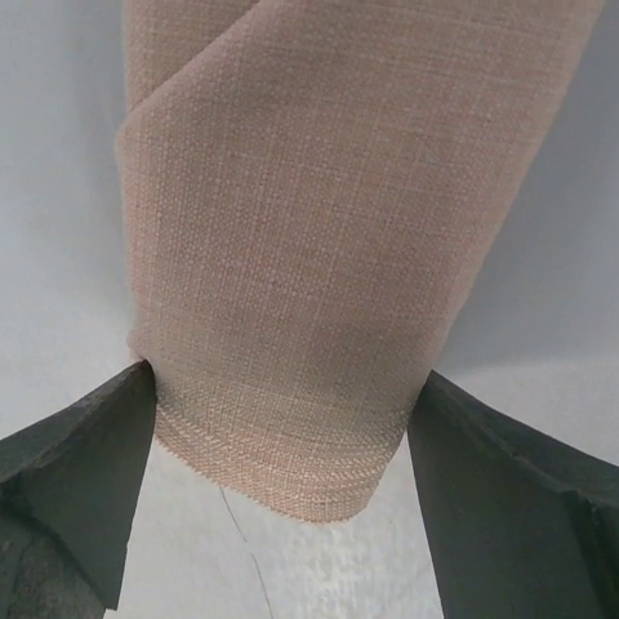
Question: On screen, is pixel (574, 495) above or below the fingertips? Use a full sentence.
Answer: Pixel (574, 495) appears below the fingertips in the photo.

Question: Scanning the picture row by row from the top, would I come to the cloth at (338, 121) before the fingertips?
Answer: Yes.

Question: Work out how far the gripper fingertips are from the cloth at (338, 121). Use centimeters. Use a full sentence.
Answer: The cloth lies roughly 7.1 cm from the fingertips.

